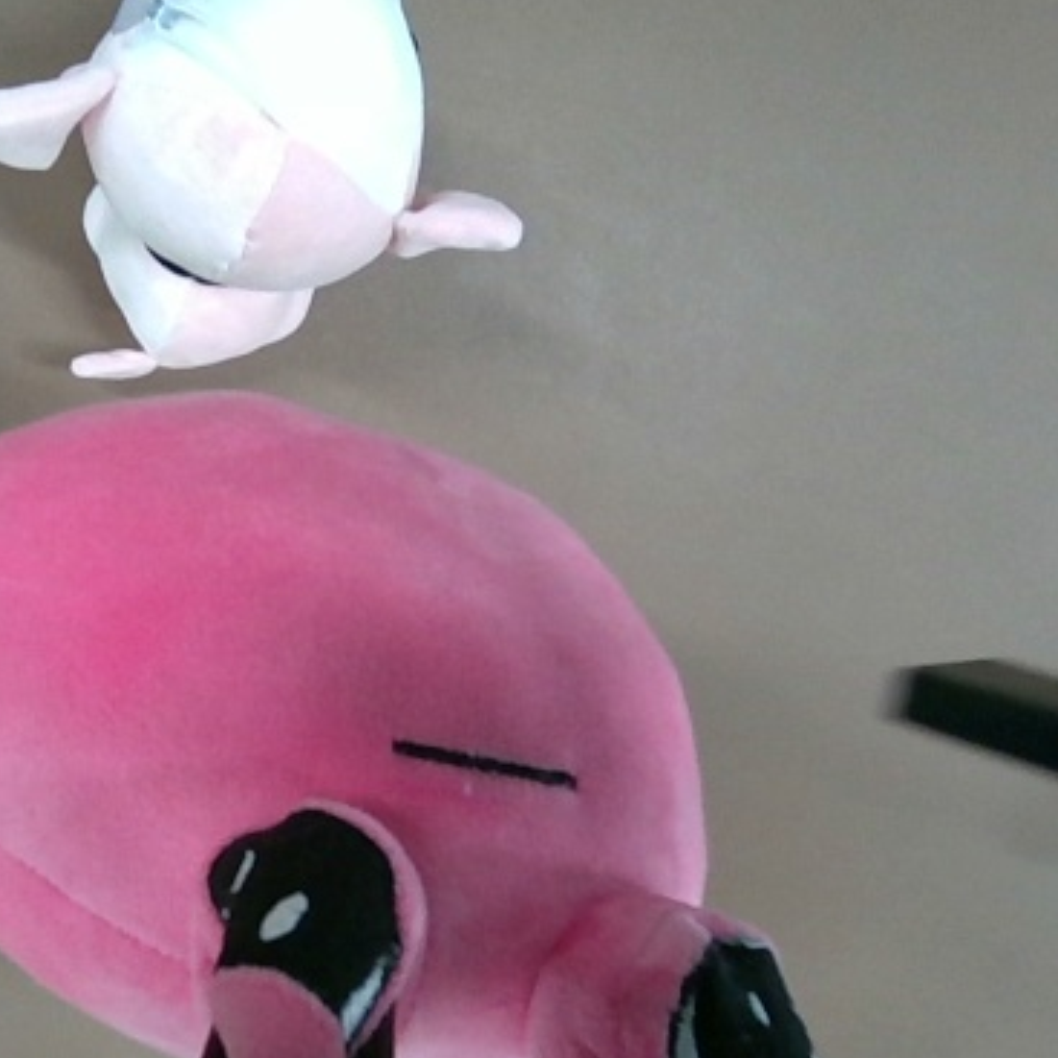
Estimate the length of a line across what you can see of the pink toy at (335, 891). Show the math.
Real size ~ 12.1 cm
Edge pixels: (142, 1039), (659, 646)
Apparent size = sqrt((659 - 142)**2 + (1039 - 646)**2) = 649 px
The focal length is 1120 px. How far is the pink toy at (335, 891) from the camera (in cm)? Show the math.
Distance = focal length * real size / apparent size = 1120 * 12.1 / 649 = 20.9 cm
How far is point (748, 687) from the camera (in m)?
0.61
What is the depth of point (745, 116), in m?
0.50
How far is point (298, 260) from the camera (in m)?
0.35
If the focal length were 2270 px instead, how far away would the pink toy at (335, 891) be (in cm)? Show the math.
Distance = focal length * real size / apparent size = 2270 * 12.1 / 649 = 42.3 cm
